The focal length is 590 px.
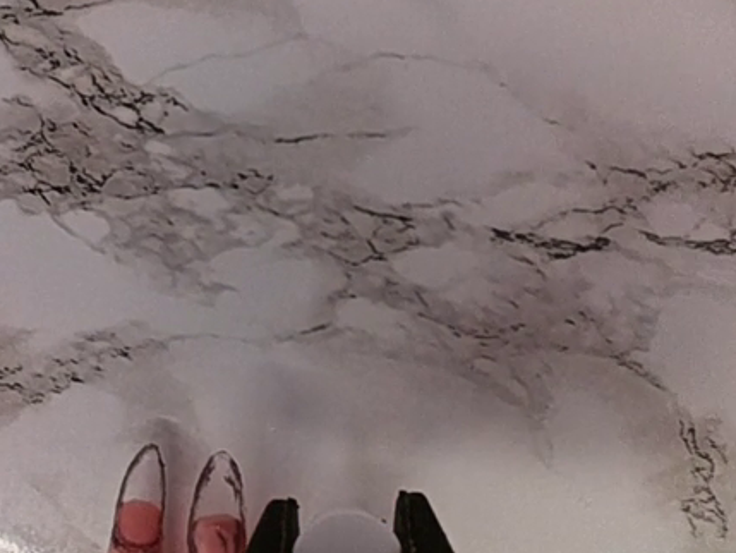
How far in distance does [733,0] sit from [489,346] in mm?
125

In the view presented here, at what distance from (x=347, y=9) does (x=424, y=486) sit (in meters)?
0.12

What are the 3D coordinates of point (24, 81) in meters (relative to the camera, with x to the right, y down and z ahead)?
(-0.091, -0.050, 0.133)

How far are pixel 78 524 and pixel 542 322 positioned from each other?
0.13 m

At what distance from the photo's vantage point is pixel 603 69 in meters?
0.14

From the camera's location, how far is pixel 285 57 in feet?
0.44

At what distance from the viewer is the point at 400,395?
137mm

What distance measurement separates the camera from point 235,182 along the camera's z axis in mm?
135

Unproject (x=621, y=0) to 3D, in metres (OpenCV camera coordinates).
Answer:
(0.070, -0.073, 0.138)

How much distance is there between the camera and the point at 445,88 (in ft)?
0.45

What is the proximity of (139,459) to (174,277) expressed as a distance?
4.4cm

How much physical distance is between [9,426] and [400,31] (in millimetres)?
144

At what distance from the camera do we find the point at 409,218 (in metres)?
0.14

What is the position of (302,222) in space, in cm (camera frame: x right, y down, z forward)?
(-1.5, -1.2, 13.6)

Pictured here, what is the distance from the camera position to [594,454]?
0.14 metres

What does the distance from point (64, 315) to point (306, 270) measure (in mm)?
62

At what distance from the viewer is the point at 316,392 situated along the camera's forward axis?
137 millimetres

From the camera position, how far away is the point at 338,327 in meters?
0.14
